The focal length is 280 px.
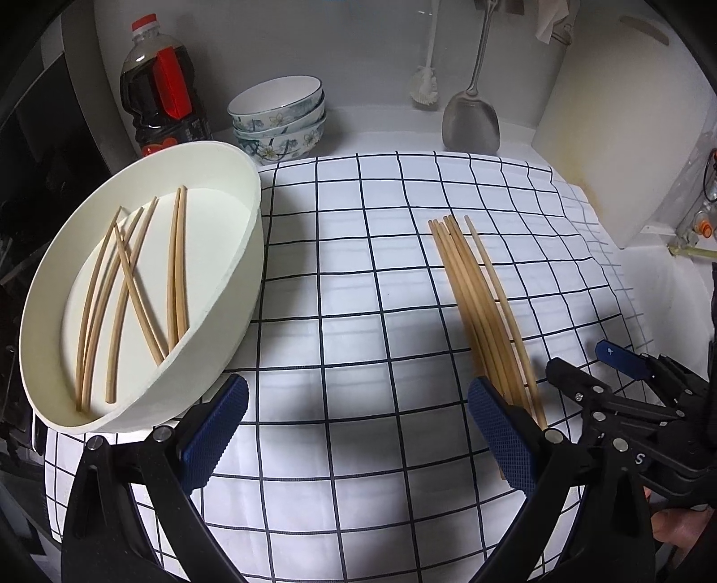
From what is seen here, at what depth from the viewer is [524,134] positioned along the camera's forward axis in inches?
15.20

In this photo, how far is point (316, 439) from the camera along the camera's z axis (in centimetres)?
16.2

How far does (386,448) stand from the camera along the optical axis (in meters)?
0.161

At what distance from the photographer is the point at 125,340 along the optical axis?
0.165m

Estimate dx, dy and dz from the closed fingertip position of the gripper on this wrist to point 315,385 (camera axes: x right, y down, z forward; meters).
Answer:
(-0.029, 0.024, 0.051)

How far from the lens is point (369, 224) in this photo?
26.0 cm

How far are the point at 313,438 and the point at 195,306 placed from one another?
0.424ft

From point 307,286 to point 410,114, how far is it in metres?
0.333

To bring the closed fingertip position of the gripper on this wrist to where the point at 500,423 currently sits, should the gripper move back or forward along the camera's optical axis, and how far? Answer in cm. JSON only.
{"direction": "back", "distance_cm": 5.2}

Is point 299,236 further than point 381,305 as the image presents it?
Yes

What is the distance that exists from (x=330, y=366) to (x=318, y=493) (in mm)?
90

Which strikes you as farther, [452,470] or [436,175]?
[436,175]

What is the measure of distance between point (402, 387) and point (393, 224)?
0.154m

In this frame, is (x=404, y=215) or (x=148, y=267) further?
(x=404, y=215)

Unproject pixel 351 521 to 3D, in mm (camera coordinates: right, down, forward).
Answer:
(-5, 140, 133)

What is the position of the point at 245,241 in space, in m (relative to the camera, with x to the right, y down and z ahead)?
(-0.063, -0.033, 0.141)

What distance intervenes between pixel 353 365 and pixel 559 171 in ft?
1.598

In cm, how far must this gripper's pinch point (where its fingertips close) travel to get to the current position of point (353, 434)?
6.4

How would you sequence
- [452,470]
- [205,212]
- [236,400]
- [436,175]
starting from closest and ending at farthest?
[236,400]
[452,470]
[205,212]
[436,175]

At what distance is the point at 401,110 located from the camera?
1.149ft

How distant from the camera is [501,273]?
23.5 centimetres

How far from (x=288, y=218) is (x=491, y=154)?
303 mm

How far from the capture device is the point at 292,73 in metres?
0.278

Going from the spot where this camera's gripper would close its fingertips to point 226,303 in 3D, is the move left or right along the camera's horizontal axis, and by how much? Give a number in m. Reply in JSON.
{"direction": "left", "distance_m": 0.070}

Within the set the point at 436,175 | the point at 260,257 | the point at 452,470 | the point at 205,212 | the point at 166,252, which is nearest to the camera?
the point at 452,470

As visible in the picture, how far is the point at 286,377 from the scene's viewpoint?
0.184 metres

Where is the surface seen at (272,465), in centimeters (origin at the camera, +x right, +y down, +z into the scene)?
(-5.7, 10.8, 15.1)
